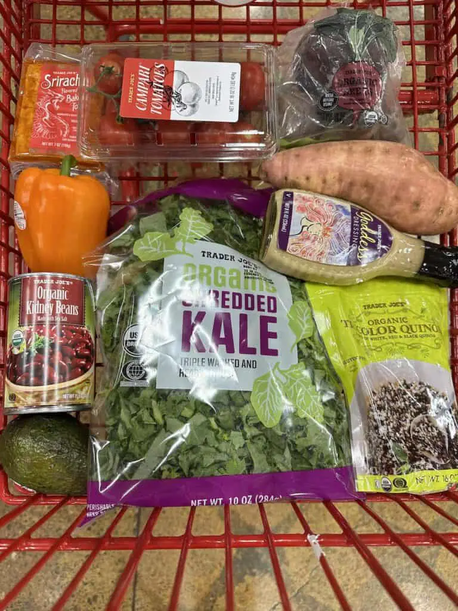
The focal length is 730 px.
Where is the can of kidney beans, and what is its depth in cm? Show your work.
Location: (49, 344)
Edges: (47, 411), (52, 274)
Size in the image = √((52 - 47)² + (411 - 274)²) = 137 px
True size ≈ 11.1 cm
Depth = focal length × true size / size in the image = 730 × 11.1 / 137 = 59.1 cm
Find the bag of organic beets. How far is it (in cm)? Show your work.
Location: (341, 80)
Edges: (309, 143), (372, 11)
Size in the image = √((372 - 309)² + (143 - 11)²) = 146 px
True size ≈ 12.9 cm
Depth = focal length × true size / size in the image = 730 × 12.9 / 146 = 64.5 cm
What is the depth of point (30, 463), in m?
0.58
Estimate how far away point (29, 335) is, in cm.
58.9
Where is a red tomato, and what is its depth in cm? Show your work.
Location: (251, 85)
Edges: (251, 110), (252, 61)
Size in the image = √((252 - 251)² + (110 - 61)²) = 49 px
True size ≈ 4.3 cm
Depth = focal length × true size / size in the image = 730 × 4.3 / 49 = 64.1 cm
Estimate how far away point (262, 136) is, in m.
0.66
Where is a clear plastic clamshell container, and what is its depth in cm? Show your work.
Location: (177, 101)
Edges: (80, 102), (274, 101)
Size in the image = √((274 - 80)² + (102 - 101)²) = 194 px
True size ≈ 17.3 cm
Depth = focal length × true size / size in the image = 730 × 17.3 / 194 = 65.1 cm
